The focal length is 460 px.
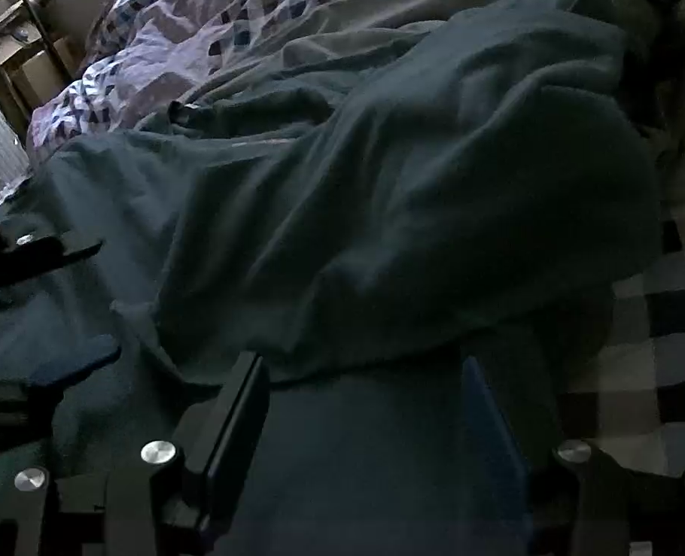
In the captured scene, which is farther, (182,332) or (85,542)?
(182,332)

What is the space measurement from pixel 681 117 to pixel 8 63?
1754mm

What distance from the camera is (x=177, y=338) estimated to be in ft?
0.76

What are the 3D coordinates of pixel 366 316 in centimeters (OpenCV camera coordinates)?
(0.9, 1.5, 18.0)

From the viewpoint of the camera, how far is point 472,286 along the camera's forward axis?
0.16m

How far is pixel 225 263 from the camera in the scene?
8.70 inches

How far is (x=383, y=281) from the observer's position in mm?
169

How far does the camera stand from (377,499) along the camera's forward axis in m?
0.15

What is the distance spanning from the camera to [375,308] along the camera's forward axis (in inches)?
6.94

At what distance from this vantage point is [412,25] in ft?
1.46

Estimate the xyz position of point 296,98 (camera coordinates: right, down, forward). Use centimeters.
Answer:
(-3.6, -13.5, 33.2)

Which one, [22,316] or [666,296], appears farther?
[22,316]

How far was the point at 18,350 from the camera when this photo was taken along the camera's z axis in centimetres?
30.5

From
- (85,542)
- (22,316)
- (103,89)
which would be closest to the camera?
(85,542)

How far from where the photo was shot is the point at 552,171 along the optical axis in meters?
0.14

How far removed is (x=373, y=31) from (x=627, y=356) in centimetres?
43.1

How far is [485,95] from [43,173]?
43.9cm

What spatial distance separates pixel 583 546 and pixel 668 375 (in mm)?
138

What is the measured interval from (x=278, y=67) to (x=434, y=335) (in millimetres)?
441

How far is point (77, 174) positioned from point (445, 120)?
0.38 m

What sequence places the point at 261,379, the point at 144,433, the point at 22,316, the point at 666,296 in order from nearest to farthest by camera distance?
1. the point at 261,379
2. the point at 666,296
3. the point at 144,433
4. the point at 22,316

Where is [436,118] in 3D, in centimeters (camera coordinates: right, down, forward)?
(3.6, -6.0, 16.6)

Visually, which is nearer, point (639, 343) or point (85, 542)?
point (85, 542)
